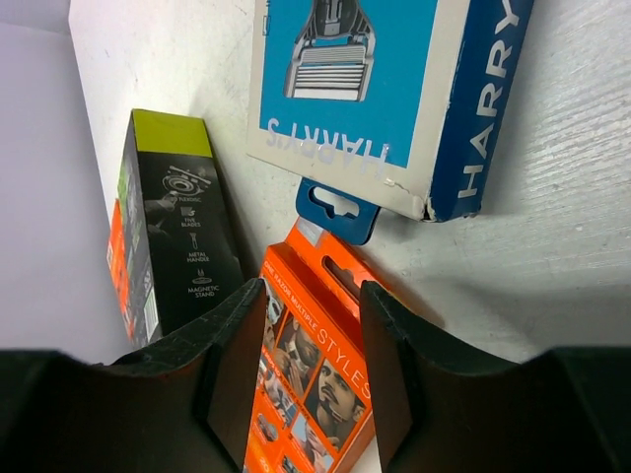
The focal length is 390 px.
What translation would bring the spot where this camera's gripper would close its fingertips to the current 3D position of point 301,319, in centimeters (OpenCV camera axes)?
(-0.3, 2.4, 4.7)

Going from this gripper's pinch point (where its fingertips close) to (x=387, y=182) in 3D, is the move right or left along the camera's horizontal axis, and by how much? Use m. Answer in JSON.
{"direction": "right", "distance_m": 0.028}

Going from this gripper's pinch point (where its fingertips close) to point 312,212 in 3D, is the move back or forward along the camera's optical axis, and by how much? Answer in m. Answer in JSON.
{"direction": "forward", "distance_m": 0.033}

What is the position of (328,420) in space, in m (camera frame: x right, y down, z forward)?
(0.008, 0.091, 0.190)

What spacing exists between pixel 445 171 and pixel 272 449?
0.206 m

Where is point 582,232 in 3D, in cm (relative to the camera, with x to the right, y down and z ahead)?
(8.2, -0.1, 11.8)

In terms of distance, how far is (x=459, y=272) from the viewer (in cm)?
15.2

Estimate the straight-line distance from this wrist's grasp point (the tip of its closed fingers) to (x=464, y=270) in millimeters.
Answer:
62

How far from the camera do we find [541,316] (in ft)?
0.426

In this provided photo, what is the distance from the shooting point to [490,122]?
0.122m

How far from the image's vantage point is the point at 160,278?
0.736ft

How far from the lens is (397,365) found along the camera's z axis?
0.078m

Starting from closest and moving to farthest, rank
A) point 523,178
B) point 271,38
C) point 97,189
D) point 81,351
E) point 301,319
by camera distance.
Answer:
point 523,178, point 271,38, point 301,319, point 81,351, point 97,189

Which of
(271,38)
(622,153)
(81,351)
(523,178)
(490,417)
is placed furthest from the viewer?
(81,351)

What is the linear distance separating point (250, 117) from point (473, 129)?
112 millimetres

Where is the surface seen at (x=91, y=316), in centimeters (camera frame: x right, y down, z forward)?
(-37.3, 13.7, 64.5)

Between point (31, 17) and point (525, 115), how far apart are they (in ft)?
2.800

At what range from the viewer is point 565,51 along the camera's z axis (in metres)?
0.115

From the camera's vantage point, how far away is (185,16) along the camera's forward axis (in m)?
0.316

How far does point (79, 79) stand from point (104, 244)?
31.9 cm

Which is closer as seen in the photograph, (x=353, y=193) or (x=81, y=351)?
(x=353, y=193)

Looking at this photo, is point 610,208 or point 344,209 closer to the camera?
point 610,208

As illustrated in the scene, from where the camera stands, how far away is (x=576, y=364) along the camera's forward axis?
0.033m

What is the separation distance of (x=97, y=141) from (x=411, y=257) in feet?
2.112

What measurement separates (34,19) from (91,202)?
1.104 feet

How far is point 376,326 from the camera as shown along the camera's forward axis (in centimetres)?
10.6

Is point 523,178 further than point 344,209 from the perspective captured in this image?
No
